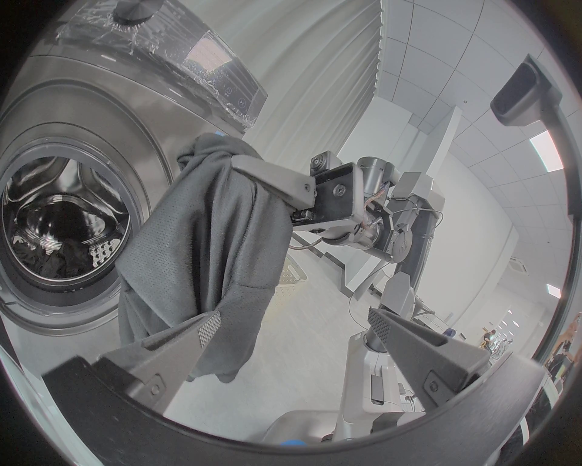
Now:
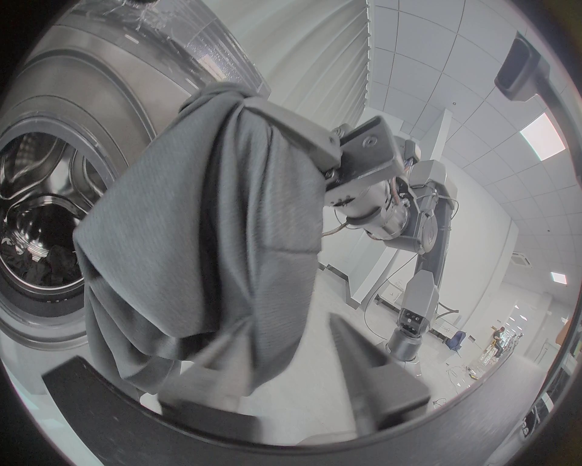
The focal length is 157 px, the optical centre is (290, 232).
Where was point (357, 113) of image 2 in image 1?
[365, 102]
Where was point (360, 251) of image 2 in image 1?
hidden
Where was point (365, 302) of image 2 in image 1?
[359, 291]
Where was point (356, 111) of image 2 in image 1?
[363, 100]
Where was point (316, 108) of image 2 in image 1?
[321, 97]
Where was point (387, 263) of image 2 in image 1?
hidden
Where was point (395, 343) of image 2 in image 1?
[371, 336]
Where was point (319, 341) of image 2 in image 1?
[310, 326]
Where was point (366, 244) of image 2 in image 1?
hidden
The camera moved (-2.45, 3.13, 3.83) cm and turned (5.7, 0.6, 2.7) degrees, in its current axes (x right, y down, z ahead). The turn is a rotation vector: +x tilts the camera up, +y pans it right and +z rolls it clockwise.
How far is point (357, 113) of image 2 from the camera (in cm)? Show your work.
In image 1: (365, 102)
Lens distortion: too large to triangulate
Estimated depth: about 197.9 cm
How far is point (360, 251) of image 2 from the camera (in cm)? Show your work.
In image 1: hidden, so can't triangulate
Estimated depth: about 244.7 cm
